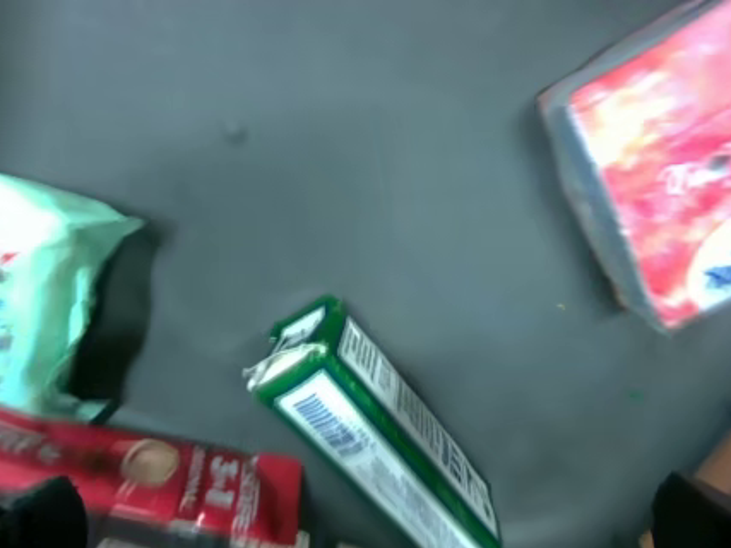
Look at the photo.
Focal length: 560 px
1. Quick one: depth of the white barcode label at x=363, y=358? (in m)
0.163 m.
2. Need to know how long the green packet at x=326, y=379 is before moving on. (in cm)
9.6 cm.
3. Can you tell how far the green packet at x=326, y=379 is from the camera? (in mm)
146 mm.
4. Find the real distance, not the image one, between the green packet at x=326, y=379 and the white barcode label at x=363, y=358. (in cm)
2.0 cm.
